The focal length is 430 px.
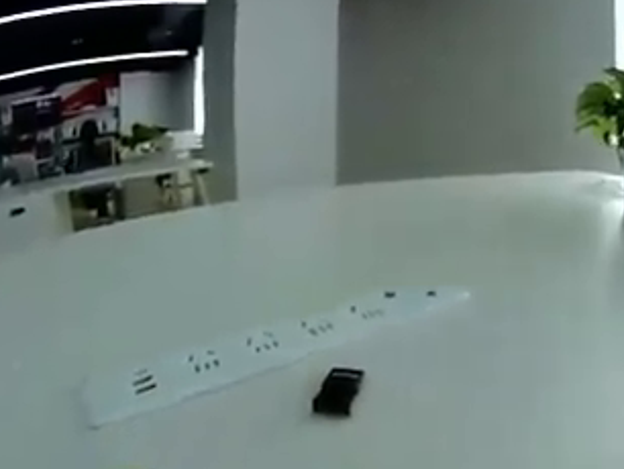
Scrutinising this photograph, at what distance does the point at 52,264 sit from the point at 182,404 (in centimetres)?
42.4

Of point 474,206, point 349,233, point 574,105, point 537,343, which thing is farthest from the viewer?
point 574,105

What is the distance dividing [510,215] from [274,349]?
51.5 cm

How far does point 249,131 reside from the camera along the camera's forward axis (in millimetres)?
2412

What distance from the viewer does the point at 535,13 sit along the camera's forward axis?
2002 millimetres

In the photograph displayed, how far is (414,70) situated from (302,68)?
859 mm

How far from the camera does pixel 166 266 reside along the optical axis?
1.553 ft

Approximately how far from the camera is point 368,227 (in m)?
0.584

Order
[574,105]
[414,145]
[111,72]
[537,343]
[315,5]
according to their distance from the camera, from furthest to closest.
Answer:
[111,72] → [414,145] → [315,5] → [574,105] → [537,343]

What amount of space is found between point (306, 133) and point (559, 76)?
1506 millimetres

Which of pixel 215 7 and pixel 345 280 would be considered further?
pixel 215 7

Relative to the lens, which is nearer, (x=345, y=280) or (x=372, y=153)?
(x=345, y=280)

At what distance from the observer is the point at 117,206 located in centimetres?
399.8

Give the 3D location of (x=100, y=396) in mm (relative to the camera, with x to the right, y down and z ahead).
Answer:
(-134, 93, 231)

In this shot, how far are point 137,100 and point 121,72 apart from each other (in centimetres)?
50.3

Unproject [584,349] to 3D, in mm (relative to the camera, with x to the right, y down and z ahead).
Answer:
(180, 75, 239)

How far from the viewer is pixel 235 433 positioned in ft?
0.651

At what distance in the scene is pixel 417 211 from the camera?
678mm

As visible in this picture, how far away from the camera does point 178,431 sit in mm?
201

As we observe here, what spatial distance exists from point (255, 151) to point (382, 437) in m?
2.373

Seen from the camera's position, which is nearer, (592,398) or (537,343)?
(592,398)

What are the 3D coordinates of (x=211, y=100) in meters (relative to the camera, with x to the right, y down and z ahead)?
(-0.658, -0.843, 2.605)

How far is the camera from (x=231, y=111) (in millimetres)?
2368
